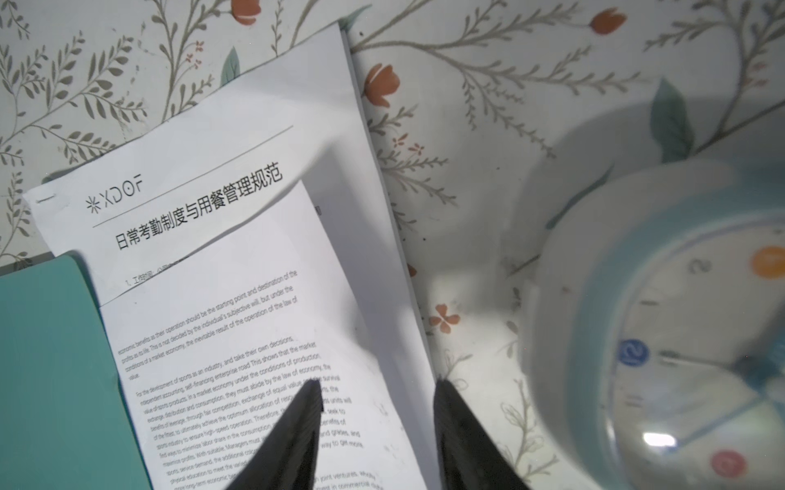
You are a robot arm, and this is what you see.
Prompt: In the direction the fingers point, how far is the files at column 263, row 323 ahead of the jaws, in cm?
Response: approx. 4.8 cm

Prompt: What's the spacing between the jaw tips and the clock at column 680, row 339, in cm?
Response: approx. 8.9 cm

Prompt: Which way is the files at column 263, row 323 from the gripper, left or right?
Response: left

